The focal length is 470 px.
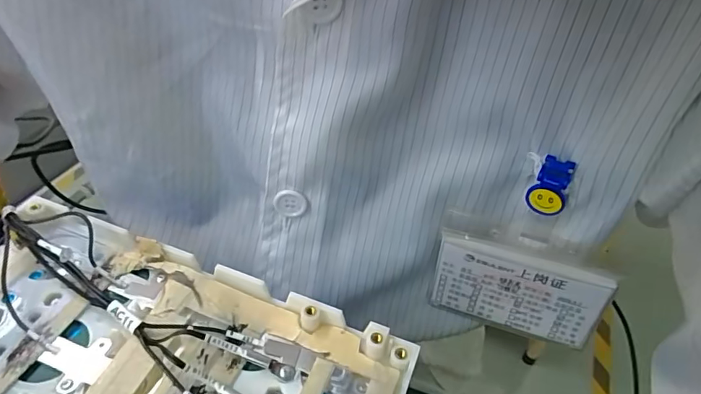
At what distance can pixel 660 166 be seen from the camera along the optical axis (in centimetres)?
19.0

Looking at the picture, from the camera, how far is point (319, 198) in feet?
0.92

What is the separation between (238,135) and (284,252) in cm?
7.9

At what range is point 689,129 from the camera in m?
0.18

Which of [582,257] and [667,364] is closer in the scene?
[667,364]

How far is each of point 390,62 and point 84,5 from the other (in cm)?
15.3

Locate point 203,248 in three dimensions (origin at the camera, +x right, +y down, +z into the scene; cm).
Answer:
(-9.8, 3.4, 31.0)

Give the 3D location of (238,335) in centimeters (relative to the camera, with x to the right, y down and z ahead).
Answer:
(-5.4, 6.6, 22.2)

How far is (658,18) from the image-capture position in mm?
181

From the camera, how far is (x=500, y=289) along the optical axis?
0.911 feet

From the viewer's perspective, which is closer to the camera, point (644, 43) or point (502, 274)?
point (644, 43)

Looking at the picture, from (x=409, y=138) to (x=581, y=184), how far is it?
0.294ft

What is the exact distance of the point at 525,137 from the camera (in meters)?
0.23

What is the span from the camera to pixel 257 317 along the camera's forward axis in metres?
0.23

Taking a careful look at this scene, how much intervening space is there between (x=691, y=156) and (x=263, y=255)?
22.7cm

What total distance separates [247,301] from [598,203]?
6.98 inches

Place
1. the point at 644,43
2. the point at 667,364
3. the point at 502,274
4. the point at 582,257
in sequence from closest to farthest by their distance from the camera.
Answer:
1. the point at 644,43
2. the point at 667,364
3. the point at 582,257
4. the point at 502,274

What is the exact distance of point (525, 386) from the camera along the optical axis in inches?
46.61

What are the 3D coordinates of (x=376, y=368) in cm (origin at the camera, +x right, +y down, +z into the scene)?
(1.2, 7.9, 21.5)

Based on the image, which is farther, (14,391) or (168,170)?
(168,170)

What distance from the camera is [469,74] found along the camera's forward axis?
230 mm

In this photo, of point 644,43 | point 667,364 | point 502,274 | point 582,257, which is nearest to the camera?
point 644,43

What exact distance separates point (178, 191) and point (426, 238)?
0.16m
